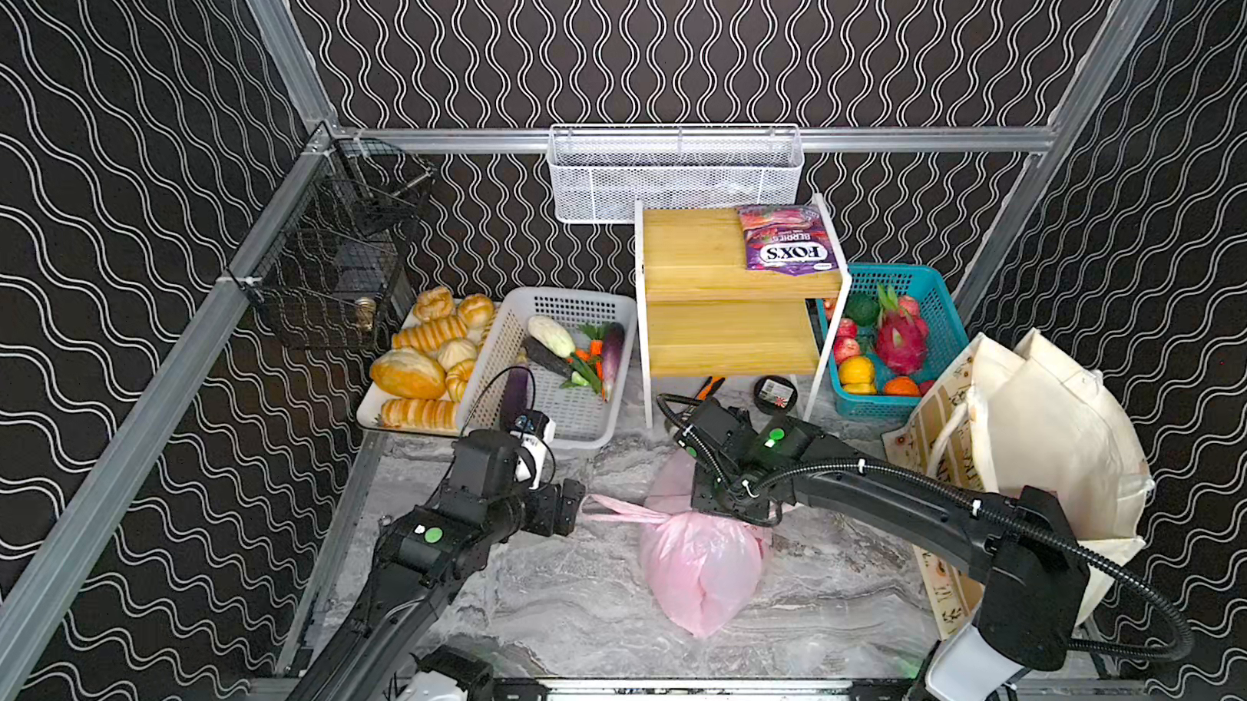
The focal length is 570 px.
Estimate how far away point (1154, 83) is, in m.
0.776
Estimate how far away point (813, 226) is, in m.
0.844
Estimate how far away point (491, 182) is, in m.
1.039
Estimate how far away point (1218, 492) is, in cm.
66.7
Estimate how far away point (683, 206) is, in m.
0.912
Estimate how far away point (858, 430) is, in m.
1.050
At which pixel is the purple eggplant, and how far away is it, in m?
(613, 348), 1.077 m
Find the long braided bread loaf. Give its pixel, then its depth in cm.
(417, 414), 103.2 cm
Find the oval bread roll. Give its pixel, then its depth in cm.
(401, 372), 105.6 cm
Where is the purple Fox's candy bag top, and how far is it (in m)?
(793, 241), 0.817 m
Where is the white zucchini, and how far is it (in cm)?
(550, 333), 109.3 cm
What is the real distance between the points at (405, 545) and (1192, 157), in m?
1.006
